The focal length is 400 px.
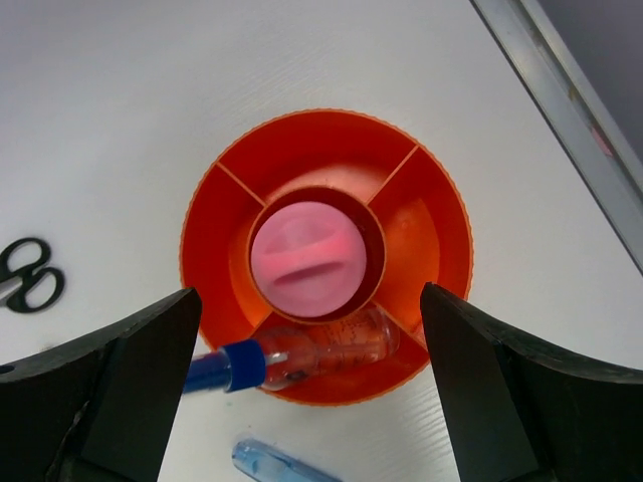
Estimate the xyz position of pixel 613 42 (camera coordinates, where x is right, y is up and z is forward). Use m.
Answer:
(0.196, 0.136, 0.265)

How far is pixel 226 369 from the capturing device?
0.17 metres

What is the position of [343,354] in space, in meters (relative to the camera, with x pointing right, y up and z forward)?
(0.010, -0.058, 0.208)

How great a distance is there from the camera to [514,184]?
278mm

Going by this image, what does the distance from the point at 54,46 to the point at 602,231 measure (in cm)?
44.0

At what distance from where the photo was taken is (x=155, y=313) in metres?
0.11

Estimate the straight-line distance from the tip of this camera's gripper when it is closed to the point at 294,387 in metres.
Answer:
0.07

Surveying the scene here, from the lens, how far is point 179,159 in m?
0.30

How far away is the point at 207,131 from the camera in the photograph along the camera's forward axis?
0.30 metres

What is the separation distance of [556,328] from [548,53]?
20.1 cm

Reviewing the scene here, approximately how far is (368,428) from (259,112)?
0.798 ft

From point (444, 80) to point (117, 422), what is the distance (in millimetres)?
287

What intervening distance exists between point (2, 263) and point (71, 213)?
69 millimetres

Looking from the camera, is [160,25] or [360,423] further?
[160,25]

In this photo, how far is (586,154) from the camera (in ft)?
0.93

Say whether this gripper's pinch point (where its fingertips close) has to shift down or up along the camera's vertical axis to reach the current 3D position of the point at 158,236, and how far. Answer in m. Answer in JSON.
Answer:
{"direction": "up", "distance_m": 0.025}

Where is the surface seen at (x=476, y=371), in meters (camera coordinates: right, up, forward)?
(0.037, -0.031, 0.096)

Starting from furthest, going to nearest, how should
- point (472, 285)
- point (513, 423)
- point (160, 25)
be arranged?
1. point (160, 25)
2. point (472, 285)
3. point (513, 423)

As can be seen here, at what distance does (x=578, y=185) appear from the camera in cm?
27.4

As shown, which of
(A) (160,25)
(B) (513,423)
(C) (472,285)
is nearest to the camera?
(B) (513,423)

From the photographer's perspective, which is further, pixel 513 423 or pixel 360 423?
pixel 360 423

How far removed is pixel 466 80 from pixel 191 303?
9.90 inches

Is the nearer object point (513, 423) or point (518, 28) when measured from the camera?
point (513, 423)

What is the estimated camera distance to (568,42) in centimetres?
29.5

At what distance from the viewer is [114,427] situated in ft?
0.29

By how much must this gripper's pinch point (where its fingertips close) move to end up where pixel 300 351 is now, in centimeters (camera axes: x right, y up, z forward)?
(-0.6, -3.6, 5.2)

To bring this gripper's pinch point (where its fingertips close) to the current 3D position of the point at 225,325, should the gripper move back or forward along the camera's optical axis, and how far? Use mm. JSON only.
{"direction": "forward", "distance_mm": 90}
